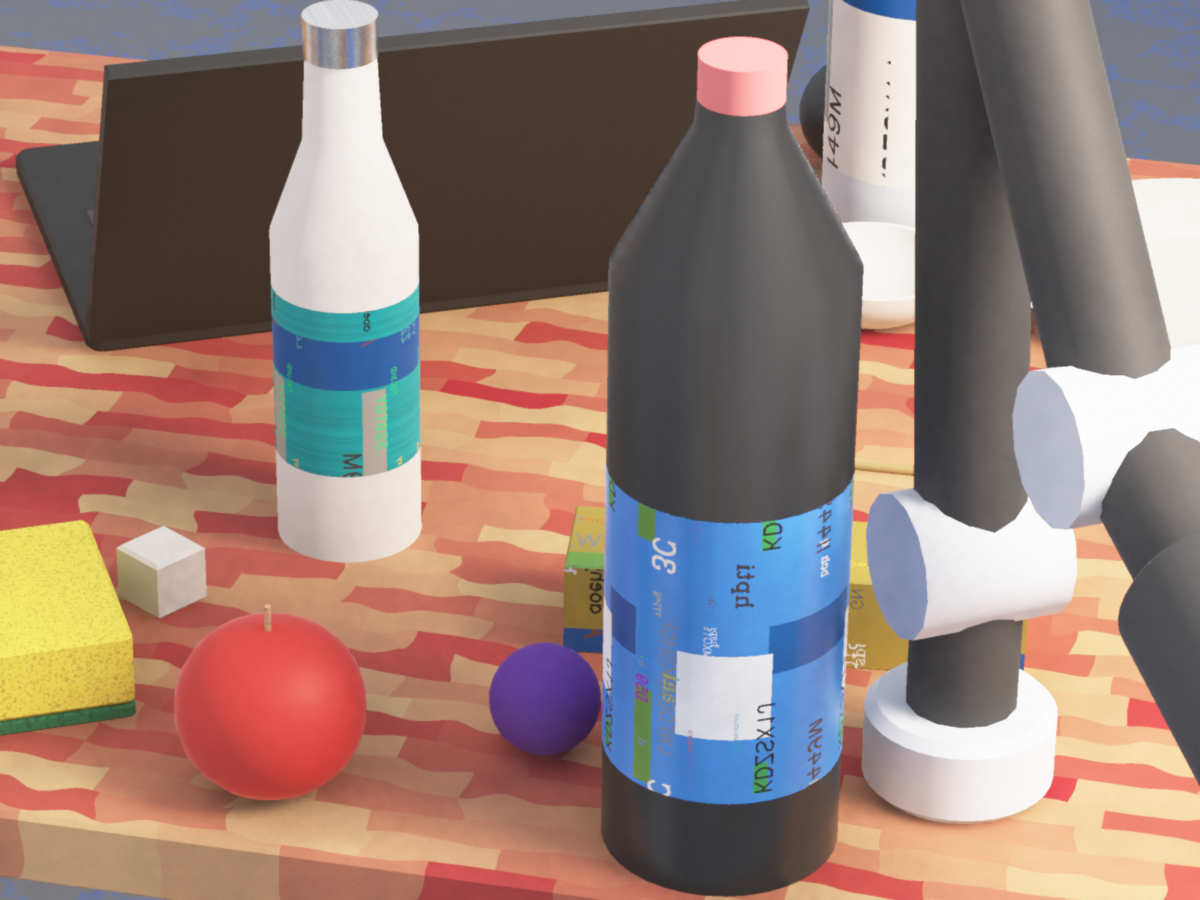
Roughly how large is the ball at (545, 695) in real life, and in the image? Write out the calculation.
Real size ≈ 4.2 cm
Edges: (545, 643), (545, 755)
Size in the image = 755 - 643 = 112 px
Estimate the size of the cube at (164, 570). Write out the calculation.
Real size ≈ 3.9 cm
Edges: (119, 591), (204, 553)
Size in the image = √((204 - 119)² + (591 - 553)²) = 93 px
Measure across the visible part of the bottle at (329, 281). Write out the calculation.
Real size ≈ 5.9 cm
Edges: (271, 282), (418, 280)
Size in the image = √((418 - 271)² + (282 - 280)²) = 147 px
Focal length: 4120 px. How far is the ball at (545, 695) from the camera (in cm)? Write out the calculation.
Depth = focal length · real size / size in the image = 4120 · 4.2 / 112 = 154.5 cm
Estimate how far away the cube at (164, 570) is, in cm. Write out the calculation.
Depth = focal length · real size / size in the image = 4120 · 3.9 / 93 = 172.8 cm
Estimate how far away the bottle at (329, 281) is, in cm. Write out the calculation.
Depth = focal length · real size / size in the image = 4120 · 5.9 / 147 = 165.4 cm
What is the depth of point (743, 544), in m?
1.42
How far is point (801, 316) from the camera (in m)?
1.39
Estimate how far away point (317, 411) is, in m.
1.67
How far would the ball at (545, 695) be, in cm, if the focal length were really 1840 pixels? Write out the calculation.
Depth = focal length · real size / size in the image = 1840 · 4.2 / 112 = 69.0 cm
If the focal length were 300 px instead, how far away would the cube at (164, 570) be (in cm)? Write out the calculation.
Depth = focal length · real size / size in the image = 300 · 3.9 / 93 = 12.6 cm
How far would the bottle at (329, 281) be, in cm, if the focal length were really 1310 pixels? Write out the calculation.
Depth = focal length · real size / size in the image = 1310 · 5.9 / 147 = 52.6 cm
